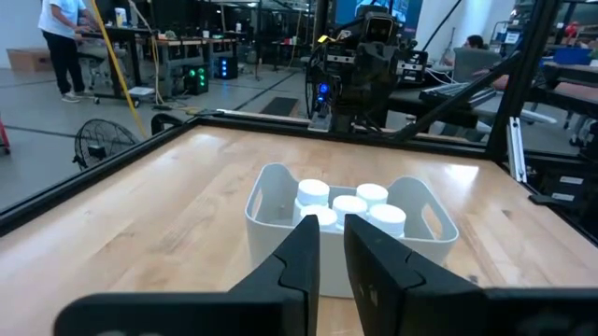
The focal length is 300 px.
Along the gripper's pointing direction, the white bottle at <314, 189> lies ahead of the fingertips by 210 millimetres.
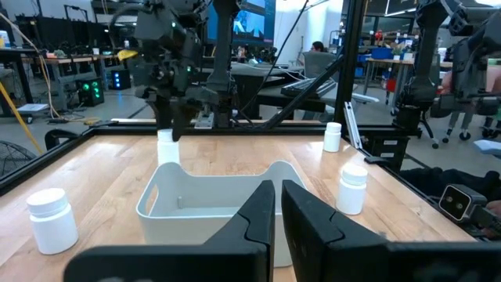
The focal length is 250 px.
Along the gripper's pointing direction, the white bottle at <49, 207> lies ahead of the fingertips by 152 millimetres.
